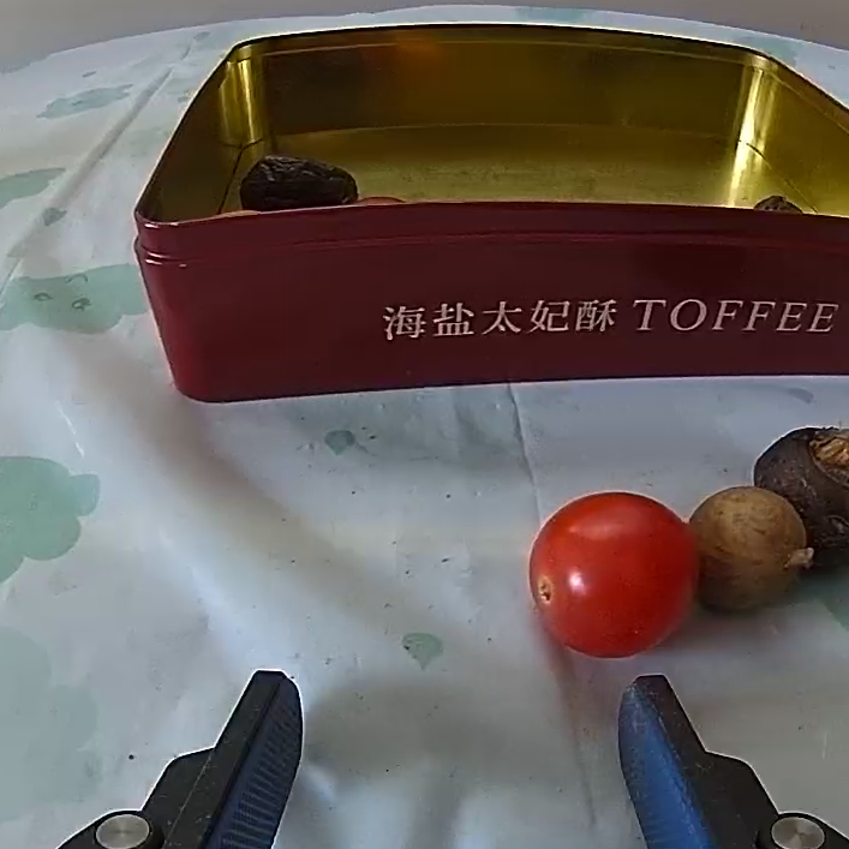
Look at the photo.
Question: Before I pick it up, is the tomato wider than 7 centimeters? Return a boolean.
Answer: False

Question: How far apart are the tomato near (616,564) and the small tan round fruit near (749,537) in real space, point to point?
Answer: 2.9 centimeters.

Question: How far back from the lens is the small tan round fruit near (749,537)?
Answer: 13.3 centimeters.

